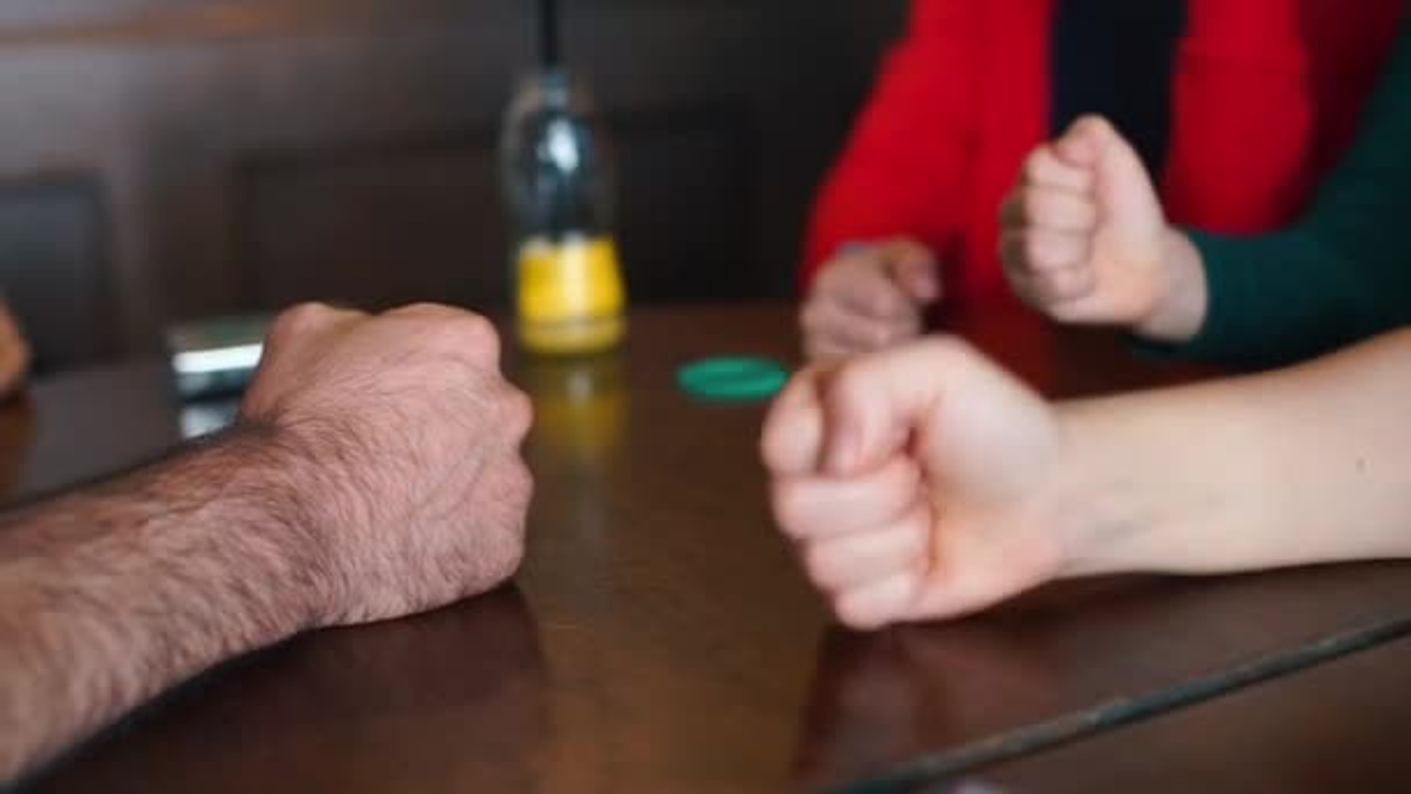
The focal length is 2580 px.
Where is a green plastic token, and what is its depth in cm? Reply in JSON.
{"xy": [734, 379], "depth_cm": 134.4}
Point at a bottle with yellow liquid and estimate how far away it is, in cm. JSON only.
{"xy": [562, 219], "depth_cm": 163.4}
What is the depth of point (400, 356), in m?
1.054
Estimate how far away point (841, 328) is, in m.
1.404
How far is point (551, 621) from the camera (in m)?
0.993
